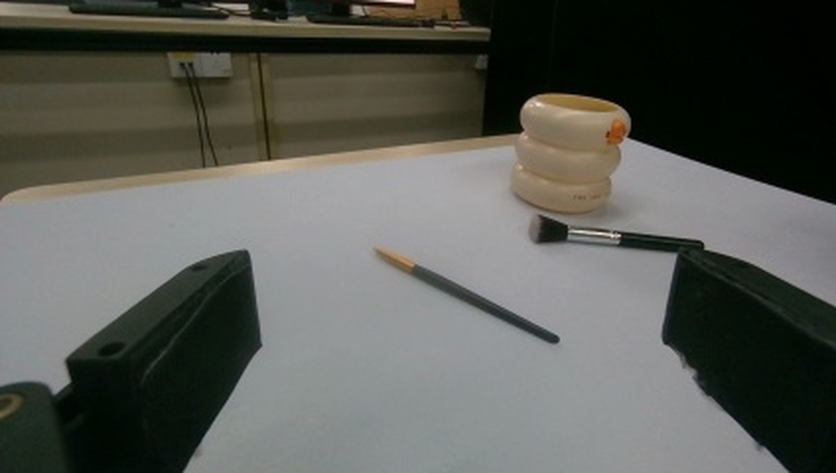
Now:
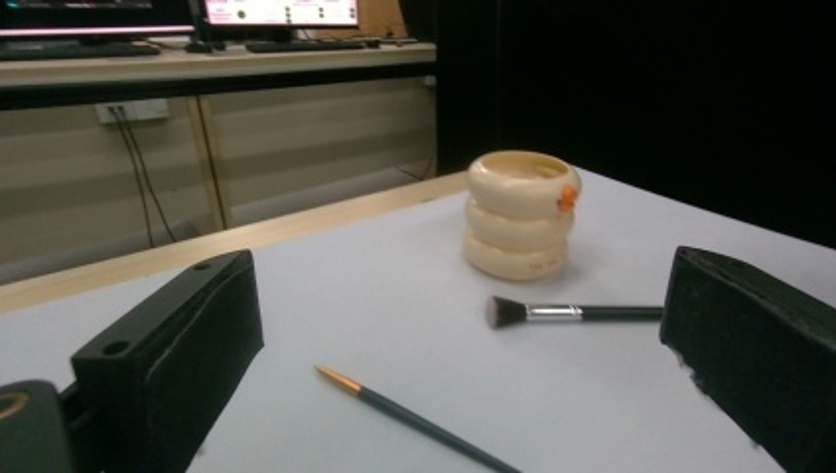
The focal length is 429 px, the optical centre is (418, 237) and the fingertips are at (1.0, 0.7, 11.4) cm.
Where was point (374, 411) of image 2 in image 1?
[424, 286]
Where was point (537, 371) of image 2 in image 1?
[574, 276]
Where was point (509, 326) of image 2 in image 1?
[551, 243]
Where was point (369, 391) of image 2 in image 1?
[421, 267]
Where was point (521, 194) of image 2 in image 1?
[572, 124]
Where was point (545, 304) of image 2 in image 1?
[586, 227]
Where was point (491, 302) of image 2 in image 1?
[536, 219]
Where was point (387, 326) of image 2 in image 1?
[437, 231]
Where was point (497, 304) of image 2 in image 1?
[541, 220]
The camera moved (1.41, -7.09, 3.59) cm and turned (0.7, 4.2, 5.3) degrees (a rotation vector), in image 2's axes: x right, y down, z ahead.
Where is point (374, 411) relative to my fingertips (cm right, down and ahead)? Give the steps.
Same point in image 1: (424, 286)
Lens distortion: small
With the camera's turn undone = (424, 286) rotated by (-0.7, -4.2, -5.3) degrees = (397, 292)
Shift in y = 292 - 411 = -119 px
Pixels from centre = 292 - 237 = 55 px
Depth = (focal length * move down - pixels from centre * move ahead) / shift = (429 * (-7.09) - 55 * 3.59) / (-119) = (-3041.61 - 197.45) / (-119) = -3239.06 / (-119) = 27.2 cm
Right of the camera = (x - centre x) * depth / focal length = (374 - 418) * 27.2 / 429 = -2.8 cm
Down from the camera = (y - centre y) * depth / focal length = (411 - 237) * 27.2 / 429 = 11.0 cm
Offset = (right, down, depth) - fingertips = (-2.8, 11.0, 27.2) - (1.0, 0.7, 11.4) = (-3.8, 10.3, 15.8) cm
Is that point where the fingertips would close? no
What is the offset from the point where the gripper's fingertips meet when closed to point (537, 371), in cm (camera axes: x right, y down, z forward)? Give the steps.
Same point in image 1: (574, 276)
Lens distortion: small
With the camera's turn undone = (574, 276) rotated by (-0.7, -4.2, -5.3) degrees = (543, 267)
Shift in y = 267 - 371 = -104 px
Pixels from centre = 267 - 237 = 30 px
Depth = (focal length * move down - pixels from centre * move ahead) / shift = (429 * (-7.09) - 30 * 3.59) / (-104) = (-3041.61 - 107.7) / (-104) = -3149.31 / (-104) = 30.3 cm
Right of the camera = (x - centre x) * depth / focal length = (537 - 418) * 30.3 / 429 = 8.4 cm
Down from the camera = (y - centre y) * depth / focal length = (371 - 237) * 30.3 / 429 = 9.5 cm
Offset = (right, down, depth) - fingertips = (8.4, 9.5, 30.3) - (1.0, 0.7, 11.4) = (7.4, 8.8, 18.9) cm
Is that point where the fingertips would close? no
